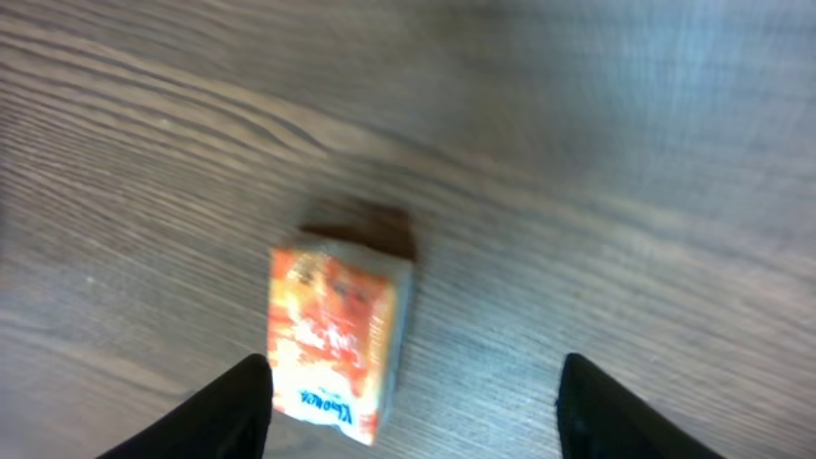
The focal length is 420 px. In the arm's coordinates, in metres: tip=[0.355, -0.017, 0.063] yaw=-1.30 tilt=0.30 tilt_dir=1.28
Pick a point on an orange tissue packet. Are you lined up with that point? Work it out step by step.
Orange tissue packet: pixel (338, 282)
Spot straight below the gripper: (453, 265)
Error right in the image ≈ -0.038 m
Error up in the image ≈ -0.001 m
Image right, in the arm's axes = (cos(yaw), sin(yaw)) = (cos(-1.30), sin(-1.30)) = (0.267, -0.964)
Image up, in the arm's axes = (-sin(yaw), cos(yaw)) = (0.964, 0.267)
Move = error right × image right + error up × image up = -0.038 × (0.267, -0.964) + (-0.001) × (0.964, 0.267) = (-0.011, 0.036) m
Goal = tip + move = (0.355, -0.017) + (-0.011, 0.036) = (0.344, 0.019) m
Distance to move = √((-0.011)² + 0.036²) = 0.038 m
Lined up (within 0.02 m)? 0.038 ≥ 0.02, so no
